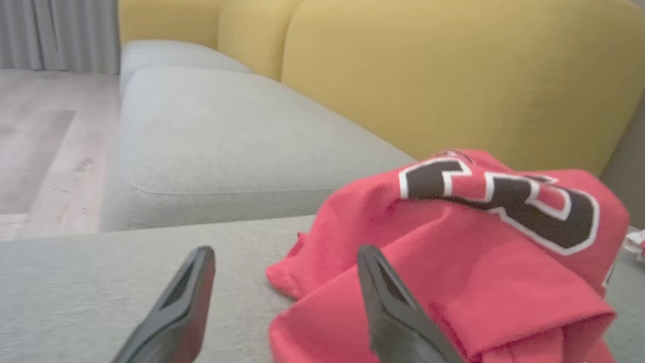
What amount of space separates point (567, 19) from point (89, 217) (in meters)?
1.13

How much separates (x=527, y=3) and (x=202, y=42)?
2.23 metres

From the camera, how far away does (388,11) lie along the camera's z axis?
0.96 meters

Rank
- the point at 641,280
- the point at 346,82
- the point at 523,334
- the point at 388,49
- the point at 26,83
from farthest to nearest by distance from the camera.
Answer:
the point at 26,83 → the point at 346,82 → the point at 388,49 → the point at 641,280 → the point at 523,334

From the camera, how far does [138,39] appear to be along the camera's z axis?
7.813 ft

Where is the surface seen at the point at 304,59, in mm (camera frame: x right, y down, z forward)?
(-69, -428, 1348)

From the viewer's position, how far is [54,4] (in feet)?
8.96

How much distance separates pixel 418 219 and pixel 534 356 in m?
0.06

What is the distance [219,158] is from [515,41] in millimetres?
515

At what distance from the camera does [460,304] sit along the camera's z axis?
0.479 ft

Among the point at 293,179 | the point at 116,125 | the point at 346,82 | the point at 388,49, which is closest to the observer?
the point at 293,179

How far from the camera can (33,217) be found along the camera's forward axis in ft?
2.96

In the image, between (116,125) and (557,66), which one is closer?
(557,66)

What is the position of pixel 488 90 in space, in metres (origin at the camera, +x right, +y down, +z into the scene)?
(0.284, -0.154, 0.681)

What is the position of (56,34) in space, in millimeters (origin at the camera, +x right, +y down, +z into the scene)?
(-2116, -1182, 2799)

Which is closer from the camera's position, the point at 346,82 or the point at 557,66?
the point at 557,66

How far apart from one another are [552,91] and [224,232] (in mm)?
576

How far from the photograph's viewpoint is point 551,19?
0.62 meters

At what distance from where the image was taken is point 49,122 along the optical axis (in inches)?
64.45

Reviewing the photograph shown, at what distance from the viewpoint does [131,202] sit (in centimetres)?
44.6

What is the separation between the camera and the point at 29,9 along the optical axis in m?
2.66

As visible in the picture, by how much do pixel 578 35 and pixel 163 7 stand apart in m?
2.41
